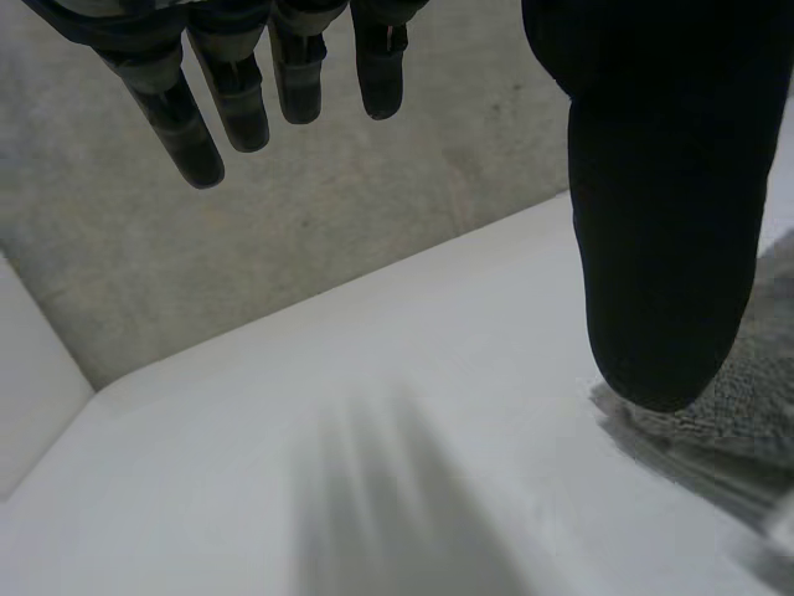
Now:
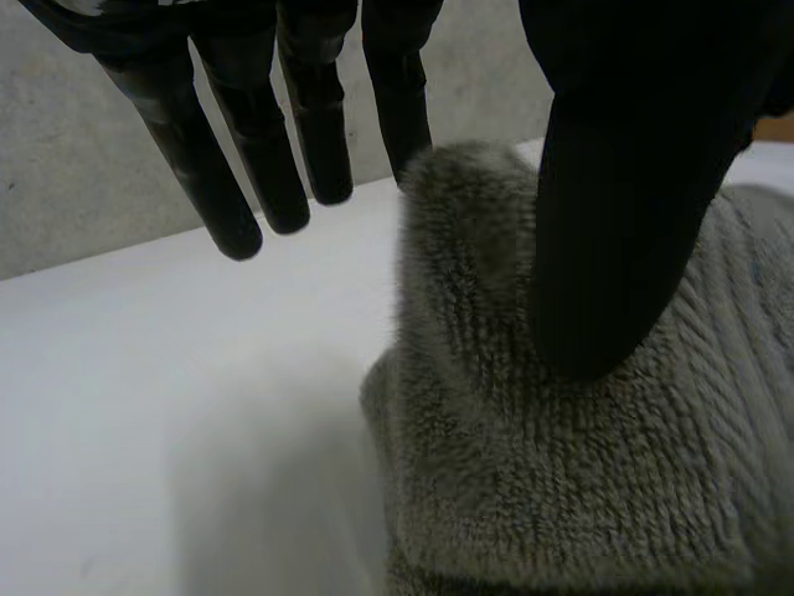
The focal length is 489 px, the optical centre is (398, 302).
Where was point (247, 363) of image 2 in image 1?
[580, 352]
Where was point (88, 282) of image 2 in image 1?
[373, 297]
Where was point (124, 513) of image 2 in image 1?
[543, 478]
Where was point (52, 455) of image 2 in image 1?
[440, 432]
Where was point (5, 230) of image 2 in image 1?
[301, 260]
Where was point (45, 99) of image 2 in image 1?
[326, 149]
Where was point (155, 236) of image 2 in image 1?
[409, 254]
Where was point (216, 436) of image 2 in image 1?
[592, 415]
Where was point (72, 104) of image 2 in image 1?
[345, 149]
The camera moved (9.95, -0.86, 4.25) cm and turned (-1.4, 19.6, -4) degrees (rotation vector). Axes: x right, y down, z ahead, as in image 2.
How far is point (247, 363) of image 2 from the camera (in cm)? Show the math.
Same point in image 1: (580, 352)
Lens distortion: small
Corrected for the turn = (580, 352) rotated by (1.4, -19.6, 4) degrees = (402, 343)
Shift in x = 402 − 247 = 155 px
Pixels from centre = 402 − 398 = 4 px
Depth = (focal length × move right − pixels from centre × move ahead) / shift = (489 × 9.95 − 4 × 4.25) / 155 = (4865.55 − 17) / 155 = 4848.55 / 155 = 31.3 cm
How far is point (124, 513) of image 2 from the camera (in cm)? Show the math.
Same point in image 1: (543, 478)
Lens distortion: small
Corrected for the turn = (543, 478) rotated by (1.4, -19.6, 4) degrees = (360, 462)
Shift in x = 360 − 124 = 236 px
Pixels from centre = 360 − 398 = -38 px
Depth = (focal length × move right − pixels from centre × move ahead) / shift = (489 × 9.95 − (-38) × 4.25) / 236 = (4865.55 − (-161.5)) / 236 = 5027.05 / 236 = 21.3 cm
